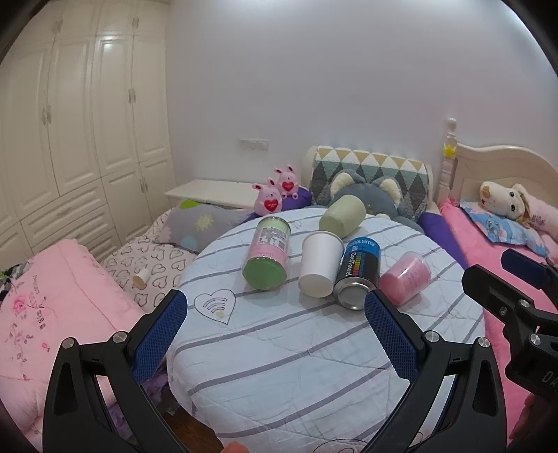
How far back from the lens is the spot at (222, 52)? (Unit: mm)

1177 mm, roughly.

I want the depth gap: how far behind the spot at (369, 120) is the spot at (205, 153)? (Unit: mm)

Roughly 611 mm farther from the camera.

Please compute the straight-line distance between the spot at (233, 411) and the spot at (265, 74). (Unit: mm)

It's about 1583 mm.

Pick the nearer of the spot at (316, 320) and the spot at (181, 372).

I'd say the spot at (181, 372).

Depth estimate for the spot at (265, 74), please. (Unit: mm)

The depth is 1163 mm.

